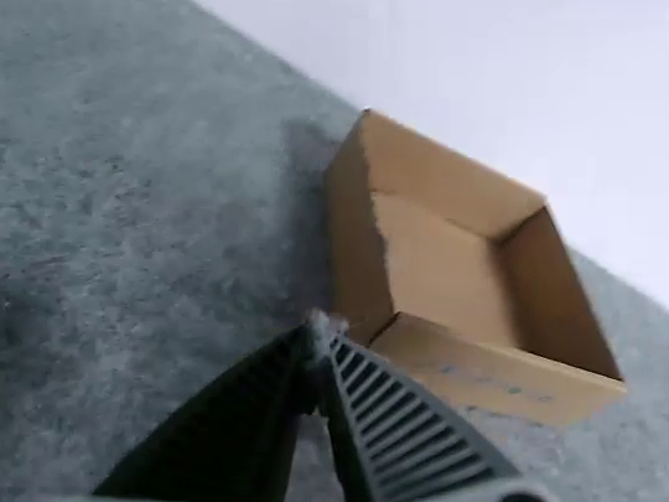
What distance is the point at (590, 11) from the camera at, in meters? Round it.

0.36 meters

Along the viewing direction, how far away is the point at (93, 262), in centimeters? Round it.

22 centimeters

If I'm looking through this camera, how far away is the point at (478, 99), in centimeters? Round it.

41 centimeters

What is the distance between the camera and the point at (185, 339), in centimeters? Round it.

22 centimeters

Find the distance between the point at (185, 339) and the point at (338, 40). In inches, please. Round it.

10 inches

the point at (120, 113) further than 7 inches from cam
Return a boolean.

true

